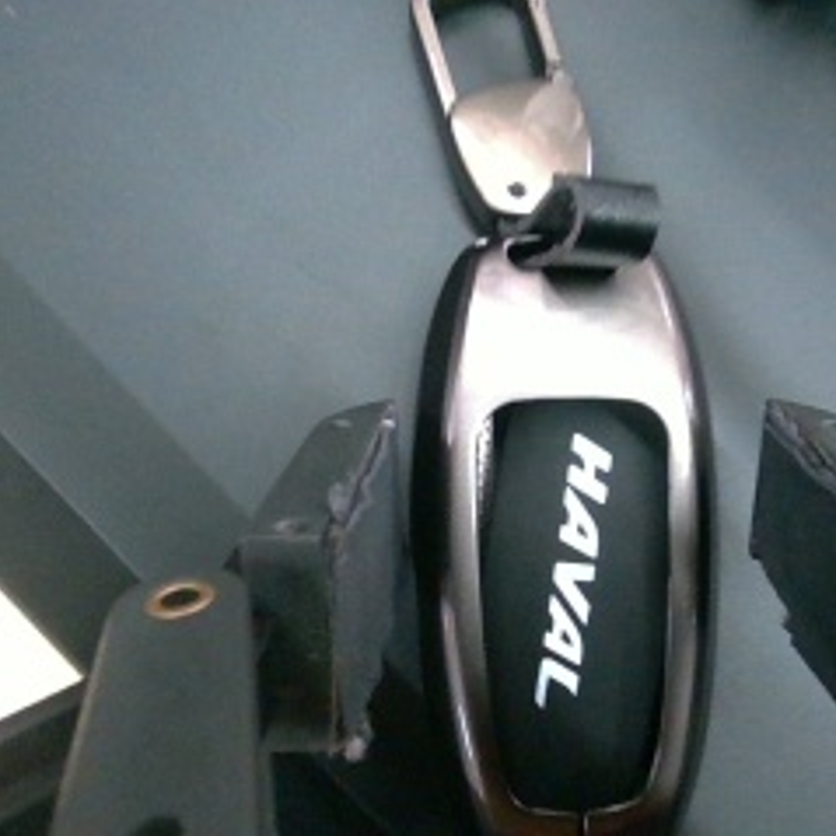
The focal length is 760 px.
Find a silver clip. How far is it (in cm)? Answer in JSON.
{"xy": [522, 141], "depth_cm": 12.0}
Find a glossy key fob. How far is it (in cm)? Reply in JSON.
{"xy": [561, 438], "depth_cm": 8.7}
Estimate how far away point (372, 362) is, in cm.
11.7
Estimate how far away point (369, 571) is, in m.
0.078
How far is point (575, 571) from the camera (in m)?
0.086
